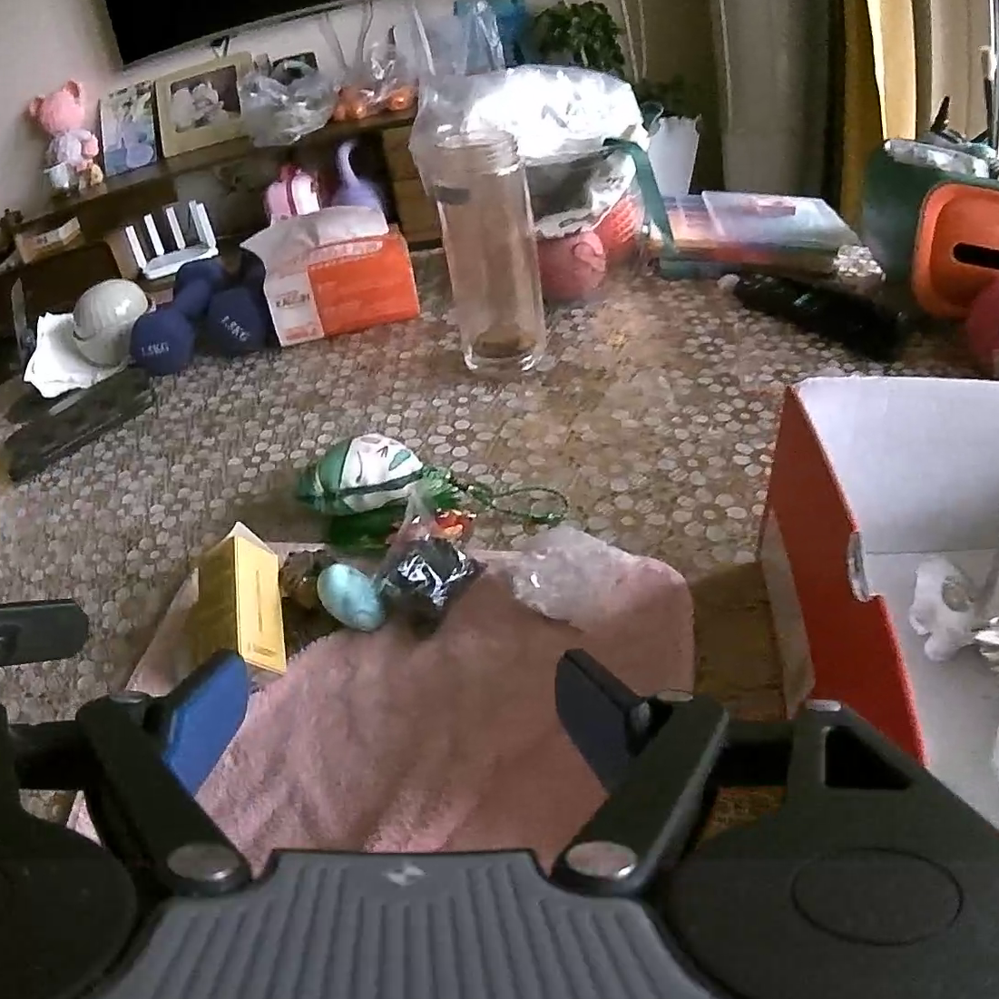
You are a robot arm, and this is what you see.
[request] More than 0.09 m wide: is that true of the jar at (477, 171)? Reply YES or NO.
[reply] NO
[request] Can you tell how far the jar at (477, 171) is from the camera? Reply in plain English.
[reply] About 0.397 m.
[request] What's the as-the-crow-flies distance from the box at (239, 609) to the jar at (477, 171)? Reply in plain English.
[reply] Best guess: 0.302 m.
